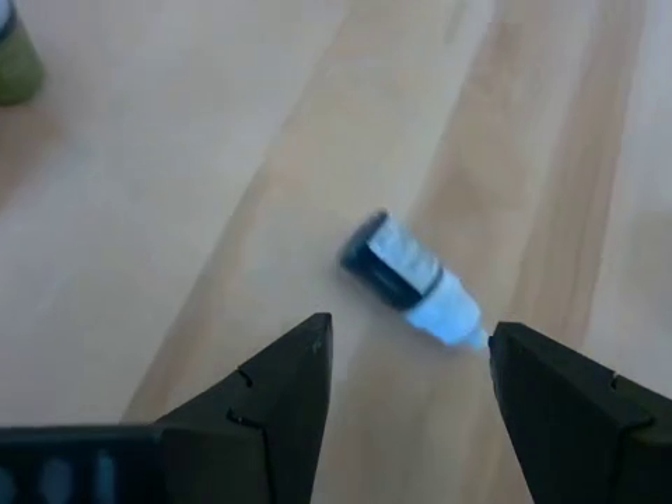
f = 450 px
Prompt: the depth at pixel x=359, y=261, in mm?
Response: Around 127 millimeters

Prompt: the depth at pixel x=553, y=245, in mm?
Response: Around 173 millimeters

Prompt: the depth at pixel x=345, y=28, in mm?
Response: Around 159 millimeters

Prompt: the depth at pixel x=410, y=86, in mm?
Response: Around 164 millimeters

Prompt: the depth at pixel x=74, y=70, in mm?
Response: Around 126 millimeters

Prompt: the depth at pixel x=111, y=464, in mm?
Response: Around 36 millimeters

